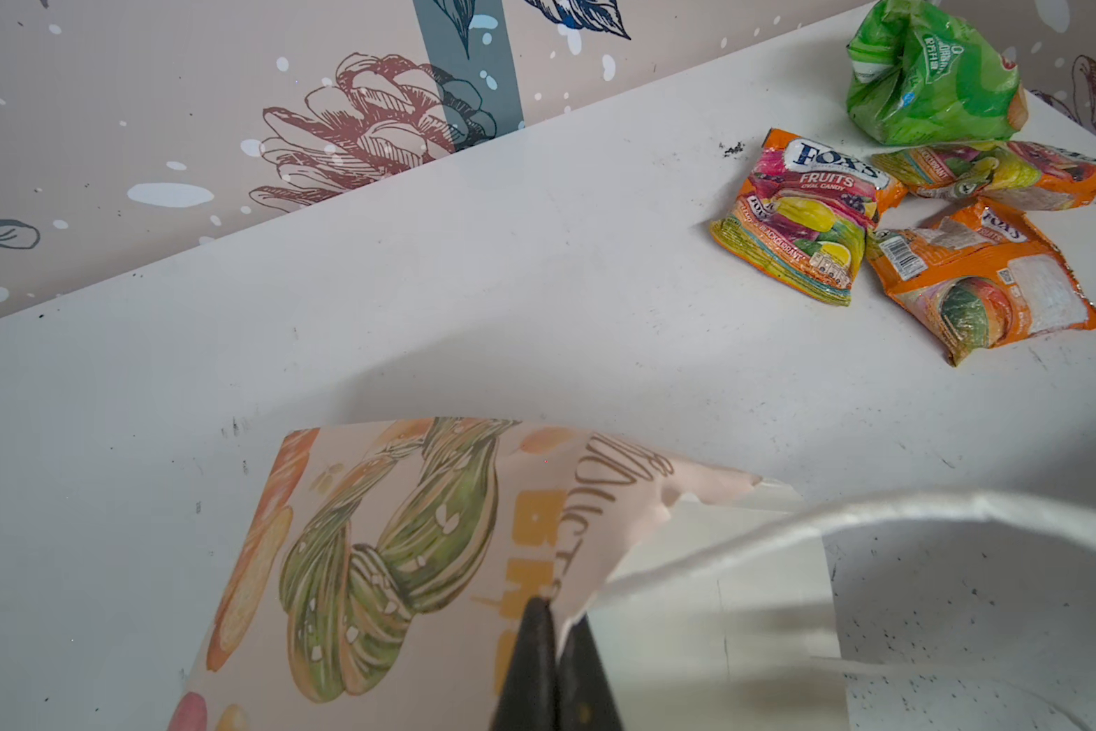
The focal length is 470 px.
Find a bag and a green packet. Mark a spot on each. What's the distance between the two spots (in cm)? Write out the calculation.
Bag: pixel (812, 198), depth ~ 42.1 cm
Green packet: pixel (937, 88), depth ~ 43.1 cm
Gap across the image ~ 15.5 cm
Depth gap = 43.1 - 42.1 = 1.0 cm
Straight-line distance = sqrt(gap across the image**2 + depth gap**2) = sqrt(15.5**2 + 1.0**2) = 15.5 cm
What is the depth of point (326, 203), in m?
0.51
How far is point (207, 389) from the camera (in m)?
0.41
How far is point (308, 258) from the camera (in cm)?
47.4
